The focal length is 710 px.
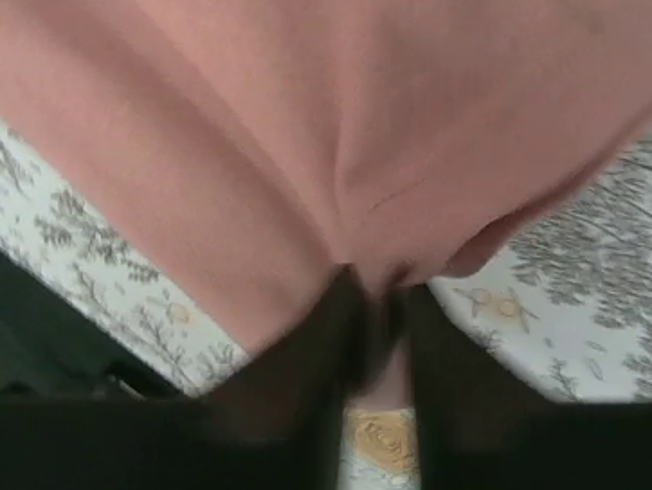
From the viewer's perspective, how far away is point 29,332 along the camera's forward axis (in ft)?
1.149

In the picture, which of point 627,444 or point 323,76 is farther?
point 323,76

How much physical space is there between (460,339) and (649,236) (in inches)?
4.15

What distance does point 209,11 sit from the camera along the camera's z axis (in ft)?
0.596

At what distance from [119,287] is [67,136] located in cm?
9.4

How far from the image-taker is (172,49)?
192 mm

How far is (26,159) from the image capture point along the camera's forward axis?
274 mm

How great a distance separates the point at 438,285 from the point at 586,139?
0.252 ft

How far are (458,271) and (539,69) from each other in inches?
2.42

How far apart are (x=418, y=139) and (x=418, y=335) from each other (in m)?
0.078

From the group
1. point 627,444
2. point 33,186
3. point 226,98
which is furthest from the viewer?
point 33,186

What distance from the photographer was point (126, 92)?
0.201 m

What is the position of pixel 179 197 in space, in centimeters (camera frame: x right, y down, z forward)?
(-4.3, -1.4, 21.2)

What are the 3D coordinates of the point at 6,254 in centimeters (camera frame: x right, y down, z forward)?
(-13.8, 0.4, 32.0)

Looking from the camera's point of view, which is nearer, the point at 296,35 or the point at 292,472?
the point at 292,472

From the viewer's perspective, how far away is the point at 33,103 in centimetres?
21.7

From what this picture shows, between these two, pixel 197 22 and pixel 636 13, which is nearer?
pixel 636 13

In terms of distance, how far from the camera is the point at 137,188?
21.7cm

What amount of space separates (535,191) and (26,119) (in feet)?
0.512

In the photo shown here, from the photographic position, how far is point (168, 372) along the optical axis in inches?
12.58

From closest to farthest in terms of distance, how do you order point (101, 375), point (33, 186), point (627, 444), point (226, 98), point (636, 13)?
point (627, 444) → point (636, 13) → point (226, 98) → point (33, 186) → point (101, 375)

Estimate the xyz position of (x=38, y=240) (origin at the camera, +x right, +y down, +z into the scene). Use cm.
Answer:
(-11.8, -0.2, 30.3)

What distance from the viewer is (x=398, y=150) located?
17.2 cm
